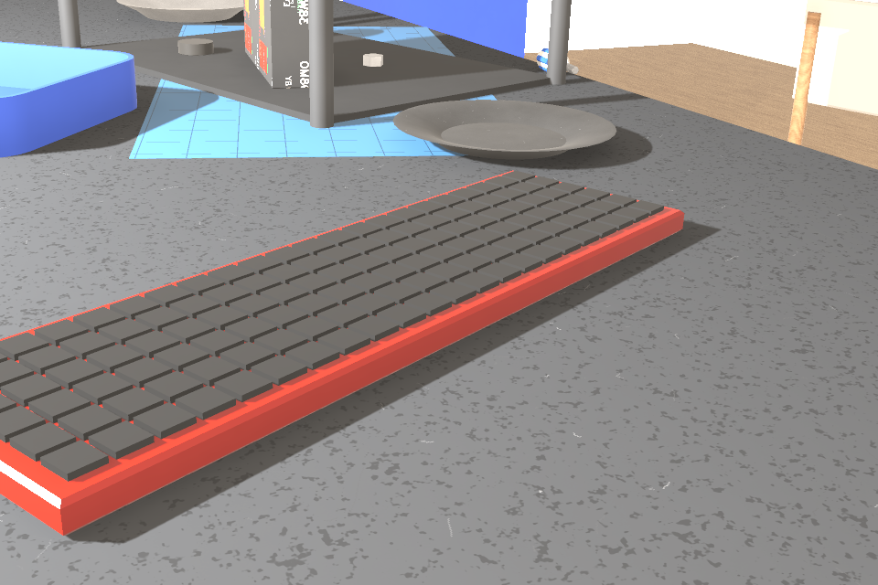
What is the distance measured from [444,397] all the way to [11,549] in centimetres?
18.1

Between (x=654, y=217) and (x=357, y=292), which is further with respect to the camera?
(x=654, y=217)

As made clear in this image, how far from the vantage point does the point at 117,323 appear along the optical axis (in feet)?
1.553

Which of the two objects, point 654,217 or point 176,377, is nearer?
point 176,377

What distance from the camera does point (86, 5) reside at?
1.525 meters

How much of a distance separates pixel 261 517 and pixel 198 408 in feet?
0.186

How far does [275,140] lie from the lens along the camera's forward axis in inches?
33.36

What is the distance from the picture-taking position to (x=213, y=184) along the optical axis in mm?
733

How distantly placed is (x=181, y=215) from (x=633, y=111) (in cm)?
48.0

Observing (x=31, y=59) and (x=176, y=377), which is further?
(x=31, y=59)

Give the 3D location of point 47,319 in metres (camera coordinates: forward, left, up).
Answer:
(0.516, 0.187, -0.013)

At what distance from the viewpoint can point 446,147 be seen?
32.79 inches

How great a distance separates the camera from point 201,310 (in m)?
0.490

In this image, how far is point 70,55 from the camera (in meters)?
0.959

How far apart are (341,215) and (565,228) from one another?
14.8cm

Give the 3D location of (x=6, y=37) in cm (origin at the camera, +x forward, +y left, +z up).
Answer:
(125.5, 50.1, 29.6)

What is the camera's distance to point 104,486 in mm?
361
